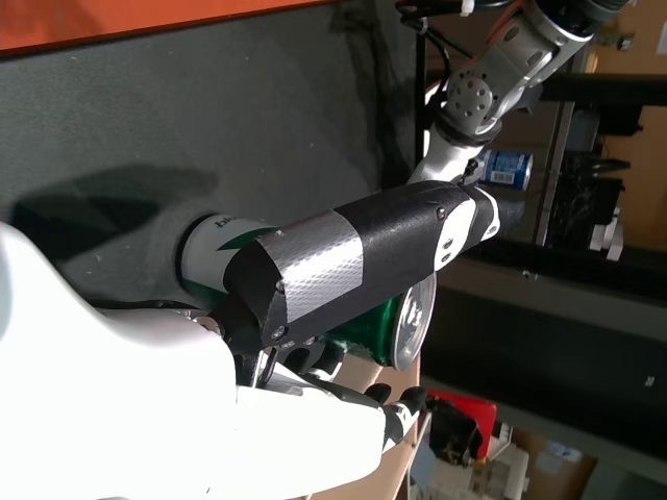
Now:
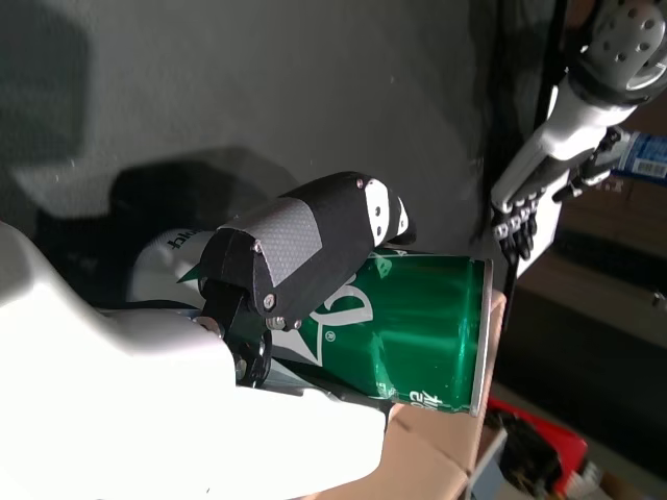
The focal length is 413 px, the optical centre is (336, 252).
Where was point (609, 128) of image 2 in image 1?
[469, 159]
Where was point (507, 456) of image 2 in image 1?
[434, 437]
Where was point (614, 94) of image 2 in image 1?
[468, 138]
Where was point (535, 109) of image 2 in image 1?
[414, 145]
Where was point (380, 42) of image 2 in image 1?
[298, 120]
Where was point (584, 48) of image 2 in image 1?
[442, 104]
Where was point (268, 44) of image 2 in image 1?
[221, 140]
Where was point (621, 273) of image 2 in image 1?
[497, 260]
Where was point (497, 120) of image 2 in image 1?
[387, 157]
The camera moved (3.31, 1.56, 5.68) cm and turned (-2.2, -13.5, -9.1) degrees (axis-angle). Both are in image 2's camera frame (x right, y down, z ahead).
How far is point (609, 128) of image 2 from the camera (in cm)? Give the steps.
Same point in image 1: (469, 159)
Lens distortion: small
Corrected for the turn = (469, 159) rotated by (2.2, 13.5, 9.1) degrees = (606, 164)
Shift in y = 164 - 128 = 36 px
Pixels from centre = 164 - 252 = -88 px
Depth = (focal length * move down - pixels from centre * move ahead) / shift = (413 * 1.56 - (-88) * 5.68) / 36 = (644.28 - (-499.84)) / 36 = 1144.12 / 36 = 31.8 cm
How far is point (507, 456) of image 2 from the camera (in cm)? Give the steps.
Same point in image 1: (434, 437)
Lens distortion: small
Corrected for the turn = (434, 437) rotated by (2.2, 13.5, 9.1) degrees = (509, 454)
Shift in x = 509 - 507 = 2 px, too small to triangulate
Depth: about 178.5 cm
